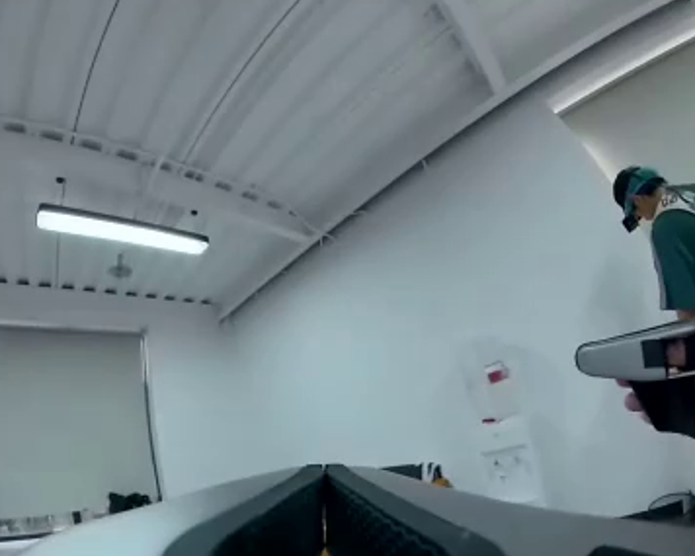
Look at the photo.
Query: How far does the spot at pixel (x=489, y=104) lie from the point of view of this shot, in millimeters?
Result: 1827 millimeters
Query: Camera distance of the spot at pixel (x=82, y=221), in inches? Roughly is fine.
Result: 57 inches
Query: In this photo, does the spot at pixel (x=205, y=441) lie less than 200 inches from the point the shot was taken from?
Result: Yes
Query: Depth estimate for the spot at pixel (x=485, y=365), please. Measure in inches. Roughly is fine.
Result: 62 inches
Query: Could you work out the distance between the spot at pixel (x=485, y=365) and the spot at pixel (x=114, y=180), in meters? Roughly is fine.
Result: 2.52 meters
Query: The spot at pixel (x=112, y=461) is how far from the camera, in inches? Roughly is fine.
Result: 81 inches
